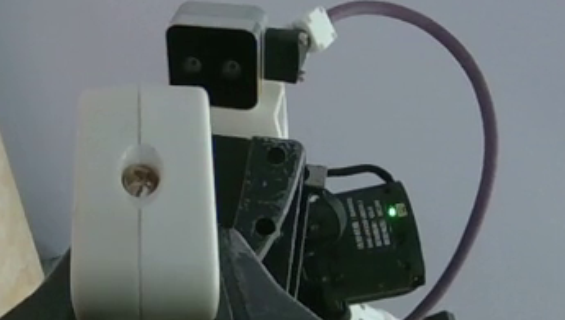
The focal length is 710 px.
For this photo, is the spot at (230,310) or the spot at (410,0) closer to the camera?
(A) the spot at (410,0)
(B) the spot at (230,310)
=> (B) the spot at (230,310)
please estimate depth for the spot at (467,120)
(A) 203 mm
(B) 416 mm
(C) 850 mm
=> (C) 850 mm
Are the camera and the spot at (76,64) separated by more than 1000 mm?
(A) Yes
(B) No
=> (B) No
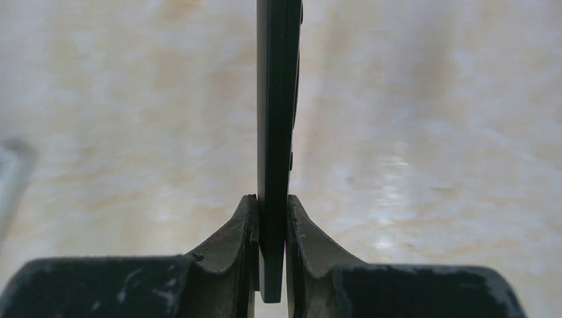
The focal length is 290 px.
For this photo, is the spot at (231,36) or the spot at (306,253) closer to the camera?
(A) the spot at (306,253)
(B) the spot at (231,36)
=> (A) the spot at (306,253)
please estimate depth for the spot at (317,42)
(A) 71 mm
(B) 132 mm
(C) 249 mm
(D) 38 mm
=> (C) 249 mm
Are the camera and the spot at (529,70) separated by more than 100 mm?
(A) No
(B) Yes
=> (B) Yes
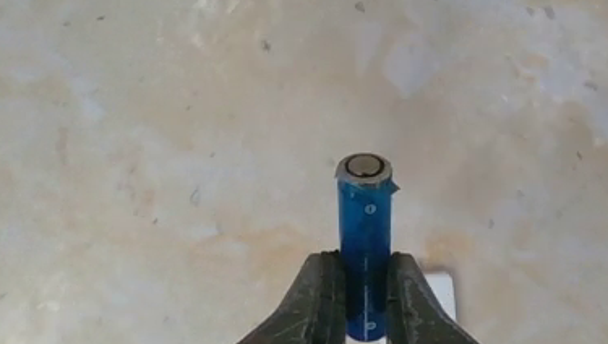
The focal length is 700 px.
For this photo, is the spot at (458,4) or the spot at (180,171) closer to the camera?
(A) the spot at (180,171)
(B) the spot at (458,4)
=> (B) the spot at (458,4)
please estimate depth for the spot at (162,262)
(A) 361 mm
(B) 606 mm
(C) 215 mm
=> (C) 215 mm
Are the camera and the spot at (527,112) separated by more than 80 mm?
(A) Yes
(B) No
=> (A) Yes
